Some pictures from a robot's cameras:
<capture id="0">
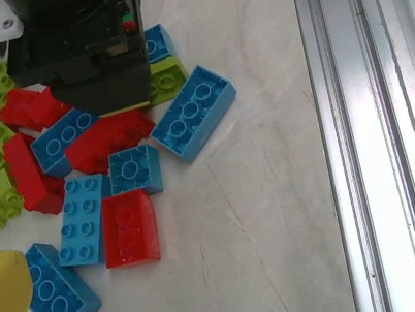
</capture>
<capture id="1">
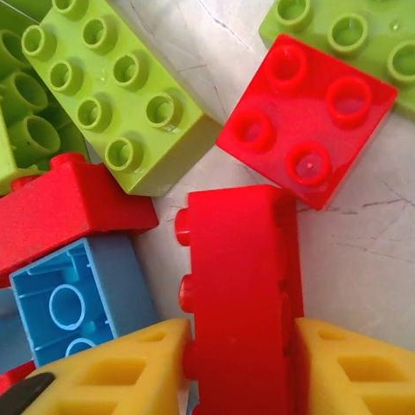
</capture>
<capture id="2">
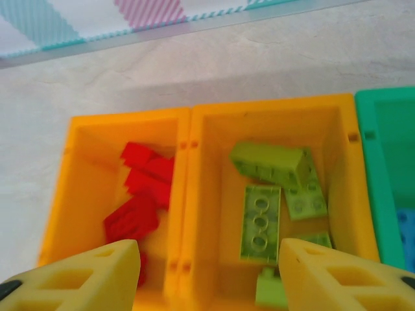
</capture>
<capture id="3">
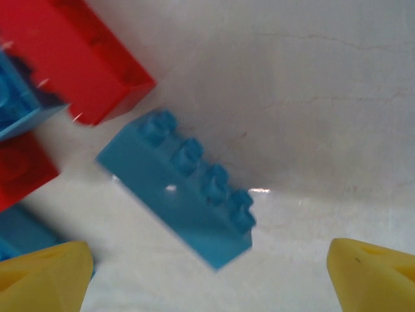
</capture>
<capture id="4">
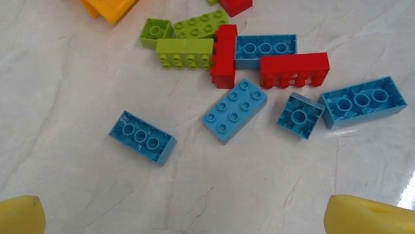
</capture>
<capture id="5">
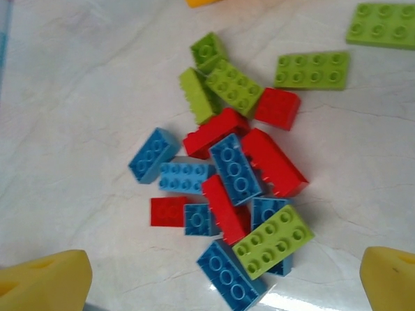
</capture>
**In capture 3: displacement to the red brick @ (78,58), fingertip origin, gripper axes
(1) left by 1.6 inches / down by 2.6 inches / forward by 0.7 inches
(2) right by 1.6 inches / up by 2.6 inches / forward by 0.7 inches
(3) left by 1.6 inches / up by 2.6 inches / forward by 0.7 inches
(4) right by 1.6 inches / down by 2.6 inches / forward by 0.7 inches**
(3) left by 1.6 inches / up by 2.6 inches / forward by 0.7 inches

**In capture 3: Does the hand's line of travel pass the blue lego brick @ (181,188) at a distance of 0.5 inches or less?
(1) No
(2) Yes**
(1) No

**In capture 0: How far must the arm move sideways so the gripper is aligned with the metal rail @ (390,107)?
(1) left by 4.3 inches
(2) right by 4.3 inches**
(2) right by 4.3 inches

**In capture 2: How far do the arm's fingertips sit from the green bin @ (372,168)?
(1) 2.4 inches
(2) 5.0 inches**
(2) 5.0 inches

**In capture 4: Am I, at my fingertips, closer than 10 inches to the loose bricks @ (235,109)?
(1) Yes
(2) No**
(1) Yes

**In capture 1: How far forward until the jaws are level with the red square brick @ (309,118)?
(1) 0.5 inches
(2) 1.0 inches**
(1) 0.5 inches

